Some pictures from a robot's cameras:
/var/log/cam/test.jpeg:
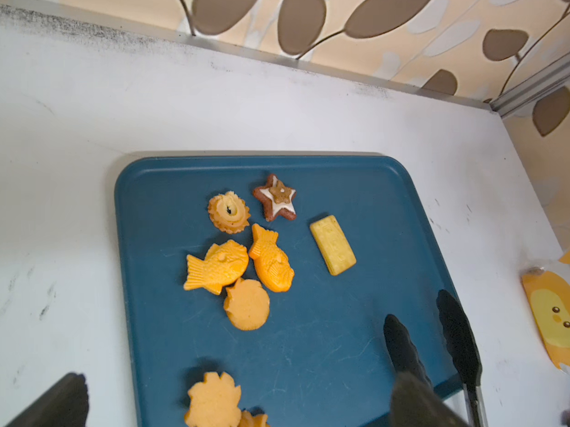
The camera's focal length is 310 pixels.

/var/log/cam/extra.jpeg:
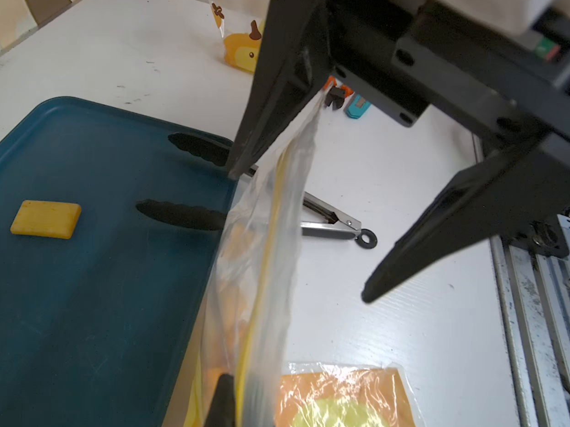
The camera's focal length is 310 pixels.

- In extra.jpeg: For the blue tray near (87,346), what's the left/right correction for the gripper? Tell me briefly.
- For the blue tray near (87,346): 12.4 cm left.
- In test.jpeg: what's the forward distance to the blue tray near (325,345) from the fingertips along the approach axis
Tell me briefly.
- About 14.4 cm, forward only.
